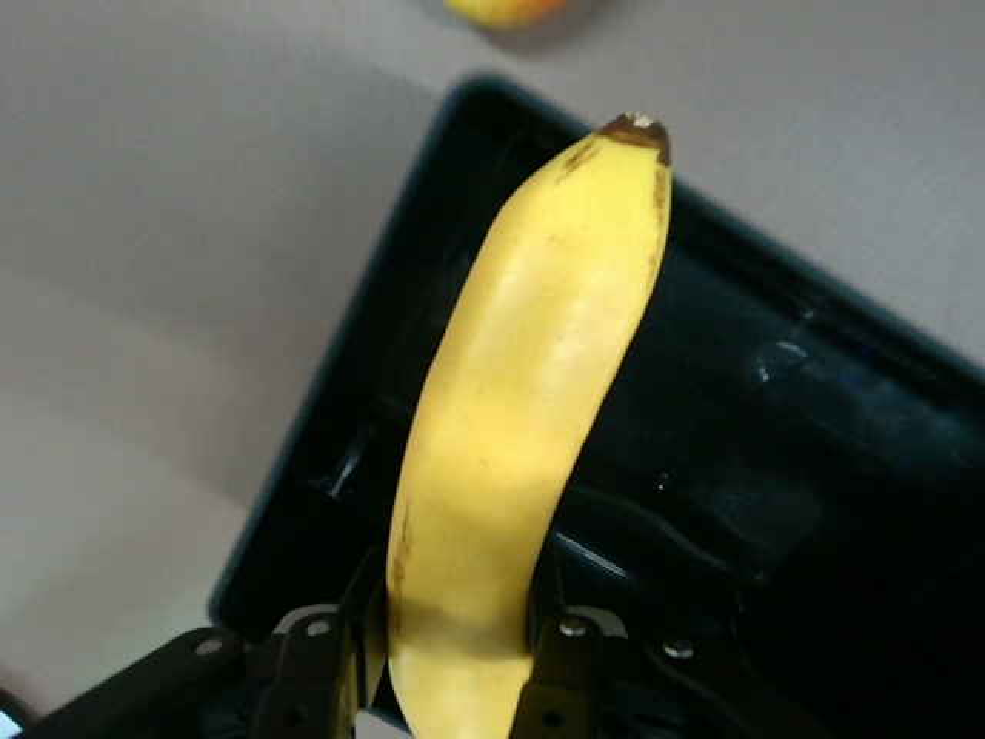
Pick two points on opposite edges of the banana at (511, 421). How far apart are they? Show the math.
Real size ≈ 3.6 cm
Opposite edges: (420, 393), (581, 444)
Size in pixels = √((581 − 420)² + (444 − 393)²) = 169 px
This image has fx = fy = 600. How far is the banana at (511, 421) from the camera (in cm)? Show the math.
Depth = focal length × real size / size in pixels = 600 × 3.6 / 169 = 12.8 cm
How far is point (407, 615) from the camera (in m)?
0.133
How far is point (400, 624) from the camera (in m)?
0.135
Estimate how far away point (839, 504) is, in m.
0.298
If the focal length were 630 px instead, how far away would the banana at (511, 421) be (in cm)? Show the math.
Depth = focal length × real size / size in pixels = 630 × 3.6 / 169 = 13.4 cm
